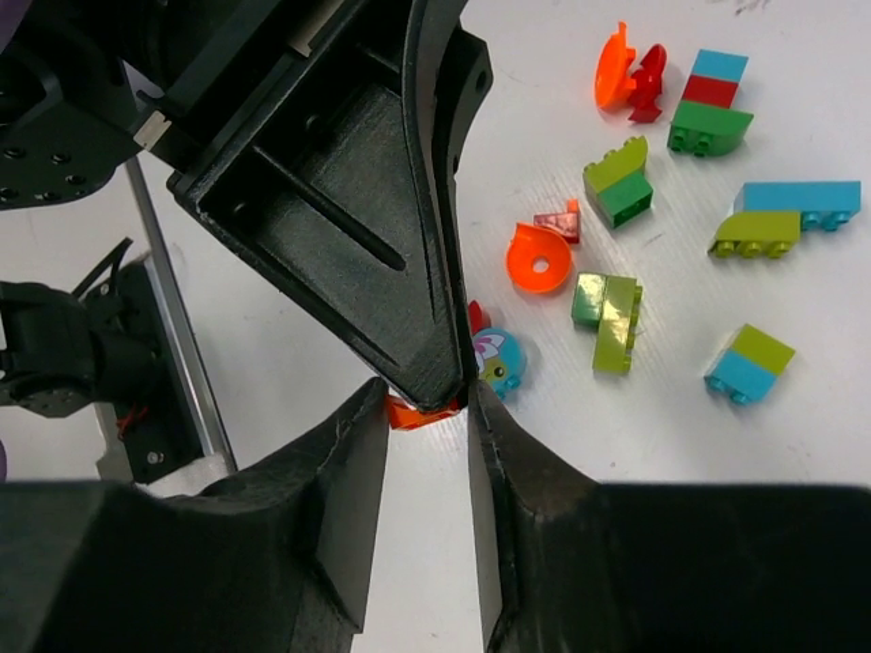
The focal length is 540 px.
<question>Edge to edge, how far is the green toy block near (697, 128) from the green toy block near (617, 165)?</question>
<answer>1.6 centimeters</answer>
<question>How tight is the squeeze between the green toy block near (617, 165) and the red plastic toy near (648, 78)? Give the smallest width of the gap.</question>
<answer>2.9 centimeters</answer>
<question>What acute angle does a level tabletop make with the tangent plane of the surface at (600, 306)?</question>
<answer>5°</answer>
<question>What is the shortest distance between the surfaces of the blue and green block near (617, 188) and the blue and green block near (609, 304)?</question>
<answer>3.5 centimeters</answer>
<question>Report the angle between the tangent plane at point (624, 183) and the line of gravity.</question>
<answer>89°</answer>
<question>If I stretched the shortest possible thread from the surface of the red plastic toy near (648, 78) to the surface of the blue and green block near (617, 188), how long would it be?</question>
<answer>2.9 centimeters</answer>
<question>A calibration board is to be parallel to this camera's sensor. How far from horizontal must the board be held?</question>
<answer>20°</answer>
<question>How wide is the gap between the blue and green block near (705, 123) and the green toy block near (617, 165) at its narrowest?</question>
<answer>1.5 centimeters</answer>
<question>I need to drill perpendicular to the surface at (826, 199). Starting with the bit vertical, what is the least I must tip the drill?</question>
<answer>1°</answer>
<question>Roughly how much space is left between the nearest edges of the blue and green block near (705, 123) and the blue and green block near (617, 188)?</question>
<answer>1.5 centimeters</answer>
